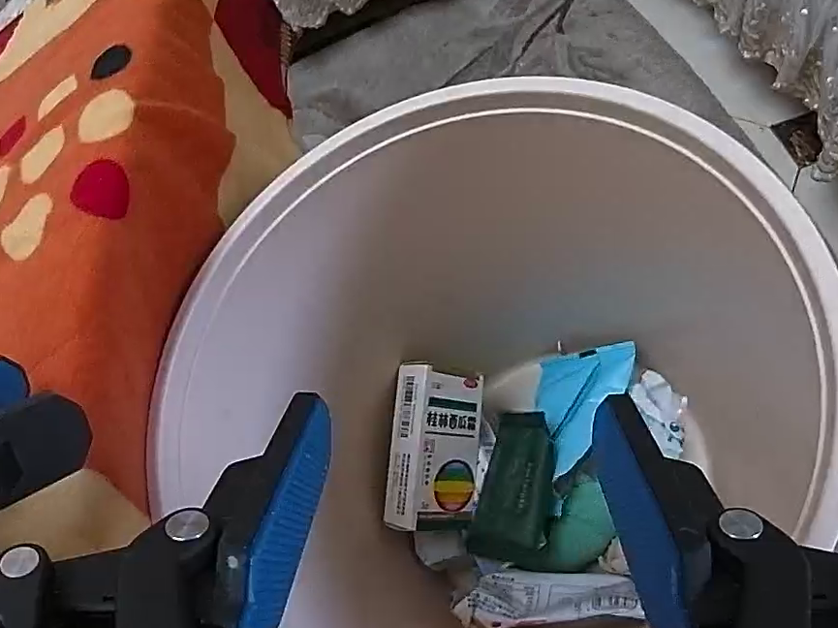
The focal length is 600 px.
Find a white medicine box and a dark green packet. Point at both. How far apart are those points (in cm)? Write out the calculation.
White medicine box: pixel (438, 448), depth ≈ 35.4 cm
Dark green packet: pixel (520, 482), depth ≈ 34.8 cm
Gap across the image ≈ 5.5 cm
Depth gap = 35.4 - 34.8 = 0.6 cm
Total distance = sqrt(gap across the image^2 + depth gap^2) = sqrt(5.5^2 + 0.6^2) = 5.5 cm
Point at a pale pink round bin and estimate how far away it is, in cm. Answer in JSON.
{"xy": [506, 99], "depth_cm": 24.8}
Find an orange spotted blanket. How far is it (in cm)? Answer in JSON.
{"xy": [79, 191], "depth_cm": 20.0}
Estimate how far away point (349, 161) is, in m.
0.269
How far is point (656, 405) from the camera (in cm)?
36.6
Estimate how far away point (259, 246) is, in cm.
26.4
